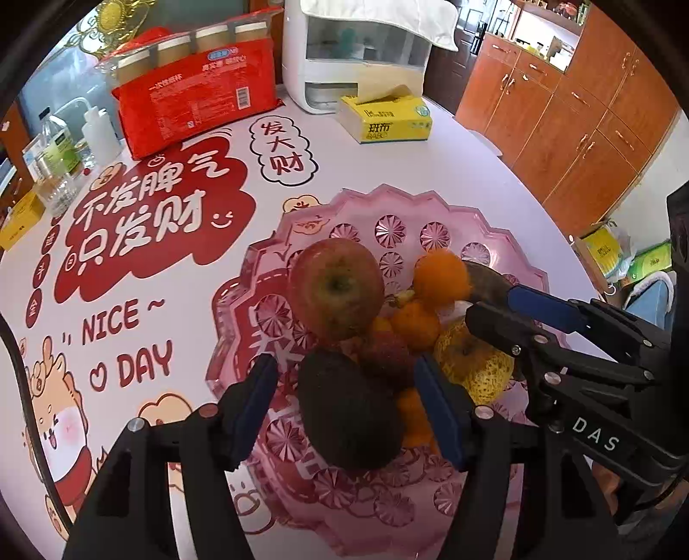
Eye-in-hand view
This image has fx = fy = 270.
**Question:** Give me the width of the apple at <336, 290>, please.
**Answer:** 2.3 inches.

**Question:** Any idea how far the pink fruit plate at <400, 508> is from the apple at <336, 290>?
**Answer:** 5.7 inches.

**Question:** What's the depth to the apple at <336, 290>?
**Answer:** 6.0 inches.

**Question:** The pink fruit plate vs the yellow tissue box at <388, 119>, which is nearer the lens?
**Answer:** The pink fruit plate.

